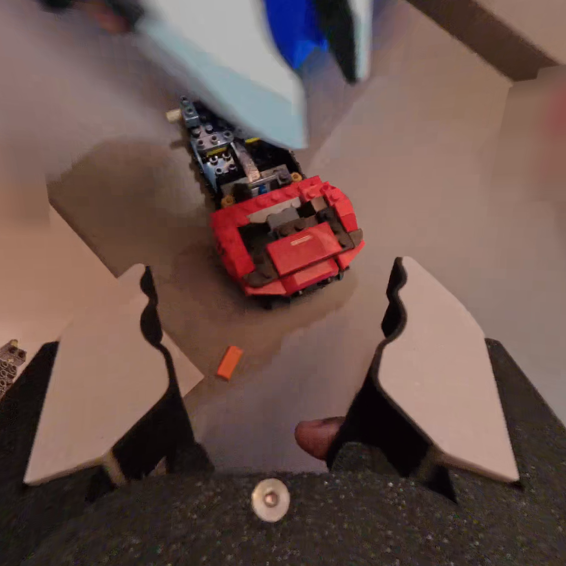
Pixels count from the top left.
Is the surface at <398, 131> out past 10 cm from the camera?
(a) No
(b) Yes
(b)
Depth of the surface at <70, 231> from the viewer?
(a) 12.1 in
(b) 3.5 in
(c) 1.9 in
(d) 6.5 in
(d)
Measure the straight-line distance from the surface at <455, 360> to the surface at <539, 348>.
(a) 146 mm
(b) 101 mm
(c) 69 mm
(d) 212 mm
(a)
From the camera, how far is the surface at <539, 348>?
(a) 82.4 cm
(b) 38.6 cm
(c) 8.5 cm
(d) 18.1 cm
(d)
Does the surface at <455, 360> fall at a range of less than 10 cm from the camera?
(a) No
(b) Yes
(b)
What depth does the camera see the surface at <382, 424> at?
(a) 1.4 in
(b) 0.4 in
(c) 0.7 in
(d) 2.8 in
(d)
